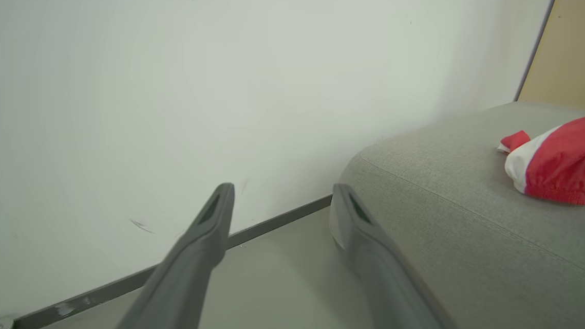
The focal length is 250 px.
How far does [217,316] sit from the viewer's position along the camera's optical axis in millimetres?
558

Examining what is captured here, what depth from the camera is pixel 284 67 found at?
0.637m

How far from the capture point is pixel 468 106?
50.26 inches

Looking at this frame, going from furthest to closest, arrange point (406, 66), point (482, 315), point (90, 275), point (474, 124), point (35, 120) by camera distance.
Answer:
point (406, 66)
point (474, 124)
point (90, 275)
point (35, 120)
point (482, 315)

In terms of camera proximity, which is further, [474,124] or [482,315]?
[474,124]

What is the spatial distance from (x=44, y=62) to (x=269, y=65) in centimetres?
42.6

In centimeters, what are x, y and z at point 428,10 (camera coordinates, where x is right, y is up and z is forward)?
(45.1, 51.3, 83.1)

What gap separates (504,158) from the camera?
456mm

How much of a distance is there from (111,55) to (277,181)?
499mm

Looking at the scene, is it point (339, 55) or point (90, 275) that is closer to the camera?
point (90, 275)

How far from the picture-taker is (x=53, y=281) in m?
0.504

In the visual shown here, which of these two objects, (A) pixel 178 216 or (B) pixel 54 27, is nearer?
(B) pixel 54 27

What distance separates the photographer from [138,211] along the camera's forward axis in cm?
56.5

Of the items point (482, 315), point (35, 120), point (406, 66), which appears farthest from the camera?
point (406, 66)

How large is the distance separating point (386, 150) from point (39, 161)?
0.676 m

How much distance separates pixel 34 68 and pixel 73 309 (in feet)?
1.739

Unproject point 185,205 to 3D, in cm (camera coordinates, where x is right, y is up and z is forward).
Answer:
(-27.3, -10.4, 62.6)

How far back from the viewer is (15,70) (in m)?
0.376

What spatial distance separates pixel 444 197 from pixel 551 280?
0.540 feet

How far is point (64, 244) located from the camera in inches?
19.56

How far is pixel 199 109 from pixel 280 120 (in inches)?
8.72

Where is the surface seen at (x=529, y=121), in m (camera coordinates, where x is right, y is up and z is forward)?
(0.636, 0.116, 0.655)

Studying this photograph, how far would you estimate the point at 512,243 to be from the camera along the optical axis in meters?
0.331
